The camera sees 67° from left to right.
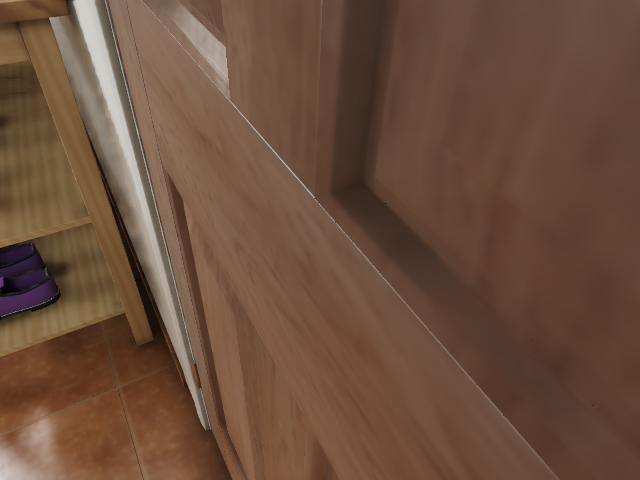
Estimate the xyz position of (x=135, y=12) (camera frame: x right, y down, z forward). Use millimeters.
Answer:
(-148, -183, 388)

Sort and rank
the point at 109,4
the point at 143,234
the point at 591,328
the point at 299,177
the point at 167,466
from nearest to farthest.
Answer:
the point at 591,328 → the point at 299,177 → the point at 109,4 → the point at 143,234 → the point at 167,466

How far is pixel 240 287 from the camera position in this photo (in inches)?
14.21

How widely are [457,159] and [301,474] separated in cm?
33.5

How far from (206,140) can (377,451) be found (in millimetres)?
211

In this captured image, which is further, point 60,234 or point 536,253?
point 60,234

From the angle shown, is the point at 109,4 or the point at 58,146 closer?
the point at 109,4

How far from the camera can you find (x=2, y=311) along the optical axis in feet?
3.745

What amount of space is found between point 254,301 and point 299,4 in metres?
0.220

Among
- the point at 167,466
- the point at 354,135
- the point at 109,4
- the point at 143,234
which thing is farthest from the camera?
the point at 167,466

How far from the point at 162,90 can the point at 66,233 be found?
45.98 inches

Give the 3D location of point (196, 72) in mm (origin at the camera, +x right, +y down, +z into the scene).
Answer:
(-72, -98, 283)

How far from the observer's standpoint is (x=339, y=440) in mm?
260

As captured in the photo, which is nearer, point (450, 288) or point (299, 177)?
point (450, 288)

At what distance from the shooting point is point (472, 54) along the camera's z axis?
102 millimetres

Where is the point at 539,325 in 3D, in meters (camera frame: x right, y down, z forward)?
(0.054, 0.021, 0.119)

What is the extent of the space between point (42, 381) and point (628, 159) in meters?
1.413

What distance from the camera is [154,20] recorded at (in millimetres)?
337

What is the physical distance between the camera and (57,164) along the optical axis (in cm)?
112.4

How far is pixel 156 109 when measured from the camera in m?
0.443

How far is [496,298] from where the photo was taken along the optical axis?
131 mm

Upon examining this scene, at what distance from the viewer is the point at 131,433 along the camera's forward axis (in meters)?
1.131

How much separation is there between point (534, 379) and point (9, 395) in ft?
4.551
